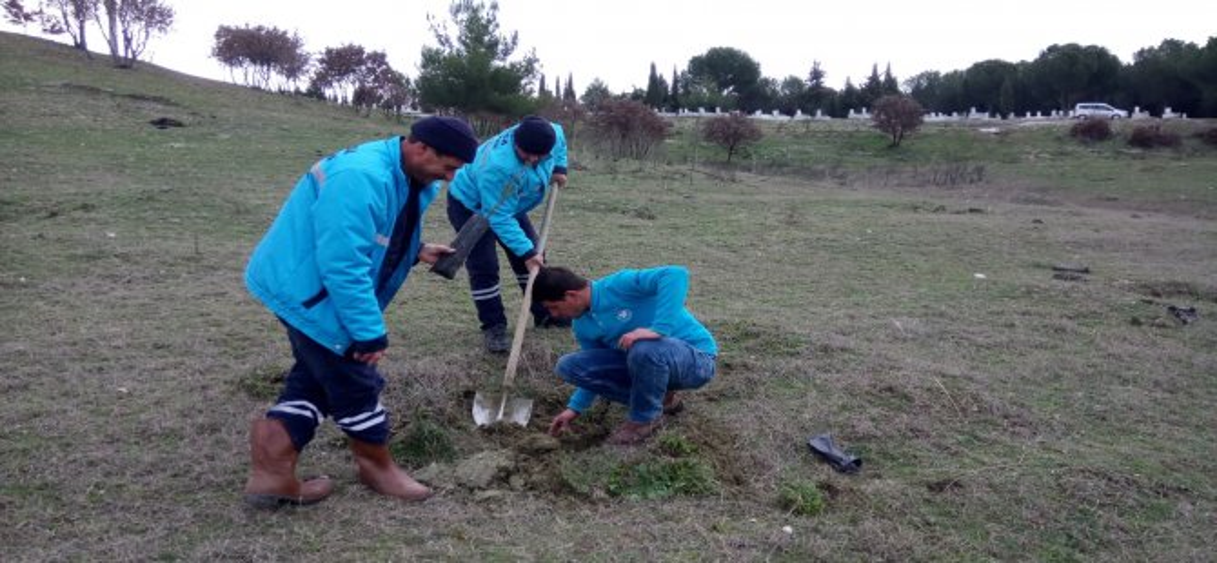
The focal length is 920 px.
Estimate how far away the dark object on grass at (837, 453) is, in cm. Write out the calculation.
Edge pixels: (811, 437), (858, 471)
Physical size ≈ 24.8 cm
Size in the image = √((858 - 811)² + (471 - 437)²) = 58 px
Distance from the camera = focal length · physical size / size in the image = 920 · 24.8 / 58 = 393.4 cm
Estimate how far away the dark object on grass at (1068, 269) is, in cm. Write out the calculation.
Edge pixels: (1051, 267), (1090, 270)
Physical size ≈ 38.9 cm
Size in the image = √((1090 - 1051)² + (270 - 267)²) = 39 px
Distance from the camera = focal length · physical size / size in the image = 920 · 38.9 / 39 = 917.6 cm
